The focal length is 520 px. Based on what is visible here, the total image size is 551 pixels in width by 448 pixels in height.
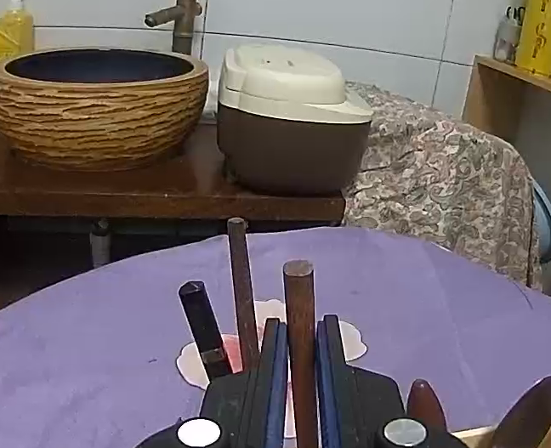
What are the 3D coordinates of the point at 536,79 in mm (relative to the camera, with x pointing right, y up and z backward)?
(572, 315, -1017)

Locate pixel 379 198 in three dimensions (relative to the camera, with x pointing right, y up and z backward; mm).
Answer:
(166, 40, -822)

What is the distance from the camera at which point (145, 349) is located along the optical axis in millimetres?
426

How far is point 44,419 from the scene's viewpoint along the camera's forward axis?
341 millimetres

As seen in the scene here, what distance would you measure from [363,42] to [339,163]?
535mm

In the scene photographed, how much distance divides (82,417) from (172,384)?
7.8 centimetres

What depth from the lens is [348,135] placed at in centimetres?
73.6

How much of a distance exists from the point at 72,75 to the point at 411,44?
0.785 m

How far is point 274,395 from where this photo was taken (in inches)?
3.70

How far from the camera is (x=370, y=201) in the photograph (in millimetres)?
823

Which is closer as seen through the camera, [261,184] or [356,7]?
[261,184]

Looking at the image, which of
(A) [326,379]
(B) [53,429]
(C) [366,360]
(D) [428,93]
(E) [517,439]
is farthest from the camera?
(D) [428,93]

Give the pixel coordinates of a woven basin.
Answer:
(102, 106)

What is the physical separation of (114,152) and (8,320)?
0.370 meters

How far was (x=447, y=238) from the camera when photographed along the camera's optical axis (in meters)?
0.821

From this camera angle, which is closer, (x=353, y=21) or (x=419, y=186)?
(x=419, y=186)

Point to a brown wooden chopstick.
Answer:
(302, 395)

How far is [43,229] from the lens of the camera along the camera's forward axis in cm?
109.7

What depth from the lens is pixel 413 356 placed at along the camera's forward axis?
0.456 metres
